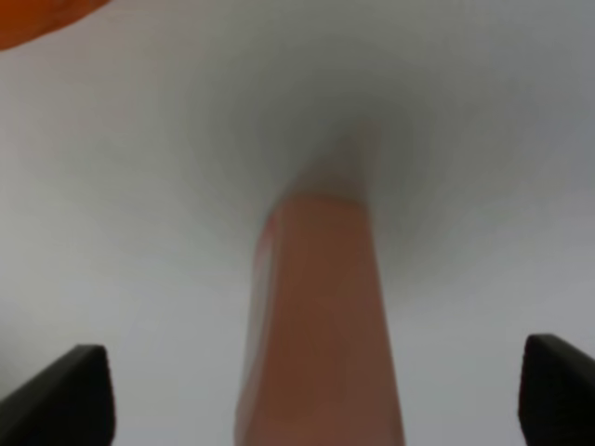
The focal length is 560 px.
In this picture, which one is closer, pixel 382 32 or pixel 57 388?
pixel 57 388

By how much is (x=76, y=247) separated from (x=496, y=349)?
14.2 cm

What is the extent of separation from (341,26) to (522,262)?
0.305ft

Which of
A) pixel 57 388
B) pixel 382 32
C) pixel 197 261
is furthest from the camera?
pixel 197 261

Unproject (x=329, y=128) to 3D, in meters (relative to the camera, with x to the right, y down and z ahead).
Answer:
(0.008, -0.027, 0.159)

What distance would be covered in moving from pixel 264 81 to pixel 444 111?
5.1cm

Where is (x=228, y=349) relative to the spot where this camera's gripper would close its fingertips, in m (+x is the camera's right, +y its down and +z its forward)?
(-0.027, 0.013, 0.072)

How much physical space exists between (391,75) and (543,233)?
7.0cm

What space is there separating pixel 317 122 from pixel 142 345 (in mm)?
95

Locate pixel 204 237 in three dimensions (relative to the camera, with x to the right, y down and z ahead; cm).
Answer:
(-2.9, 0.4, 17.3)

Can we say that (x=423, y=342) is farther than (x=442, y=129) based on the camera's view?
Yes

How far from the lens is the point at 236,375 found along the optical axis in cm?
19.7

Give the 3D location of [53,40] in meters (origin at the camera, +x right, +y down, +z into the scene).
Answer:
(-0.063, -0.047, 0.146)

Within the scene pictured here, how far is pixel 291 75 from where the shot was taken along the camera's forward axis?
0.152 meters

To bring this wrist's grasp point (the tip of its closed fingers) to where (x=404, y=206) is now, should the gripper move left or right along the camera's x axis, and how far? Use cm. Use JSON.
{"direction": "right", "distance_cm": 2.9}

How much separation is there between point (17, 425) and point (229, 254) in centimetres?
9.3

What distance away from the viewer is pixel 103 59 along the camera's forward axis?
149mm

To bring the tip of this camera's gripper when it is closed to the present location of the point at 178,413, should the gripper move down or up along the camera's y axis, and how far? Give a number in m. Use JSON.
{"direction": "down", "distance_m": 0.038}

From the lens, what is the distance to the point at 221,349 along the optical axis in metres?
0.192

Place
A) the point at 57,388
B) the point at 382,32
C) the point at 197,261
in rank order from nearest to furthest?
the point at 57,388, the point at 382,32, the point at 197,261

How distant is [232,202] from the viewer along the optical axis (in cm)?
16.8

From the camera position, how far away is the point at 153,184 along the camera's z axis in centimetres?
16.4

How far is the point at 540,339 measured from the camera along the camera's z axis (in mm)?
112

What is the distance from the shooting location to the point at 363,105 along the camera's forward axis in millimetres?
156

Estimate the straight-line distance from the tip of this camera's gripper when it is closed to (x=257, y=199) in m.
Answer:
0.062

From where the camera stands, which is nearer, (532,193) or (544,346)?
(544,346)

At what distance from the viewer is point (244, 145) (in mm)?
160
